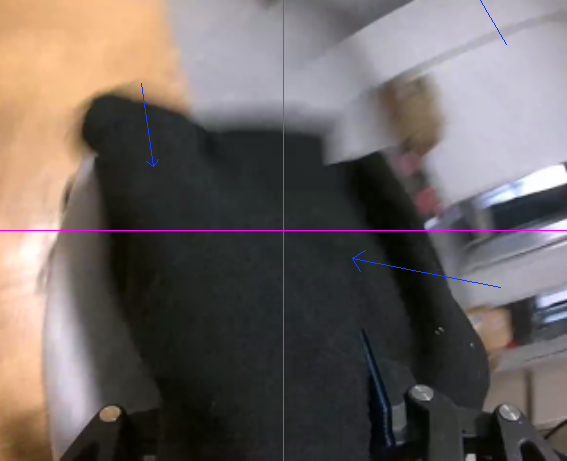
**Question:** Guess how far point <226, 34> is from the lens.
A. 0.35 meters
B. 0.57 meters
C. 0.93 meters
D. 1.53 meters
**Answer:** D

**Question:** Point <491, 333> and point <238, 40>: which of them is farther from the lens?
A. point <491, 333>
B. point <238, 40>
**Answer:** A

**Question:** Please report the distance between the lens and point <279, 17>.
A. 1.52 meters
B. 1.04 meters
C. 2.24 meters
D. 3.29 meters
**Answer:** C

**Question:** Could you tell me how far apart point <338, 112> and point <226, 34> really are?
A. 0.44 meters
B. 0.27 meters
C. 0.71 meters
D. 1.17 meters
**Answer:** D

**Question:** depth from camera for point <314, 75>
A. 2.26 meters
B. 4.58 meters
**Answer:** A

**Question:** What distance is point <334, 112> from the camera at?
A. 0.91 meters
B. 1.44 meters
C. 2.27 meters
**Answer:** C

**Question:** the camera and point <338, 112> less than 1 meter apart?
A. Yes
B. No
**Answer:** B

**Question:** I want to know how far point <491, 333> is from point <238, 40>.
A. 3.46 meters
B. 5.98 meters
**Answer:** A

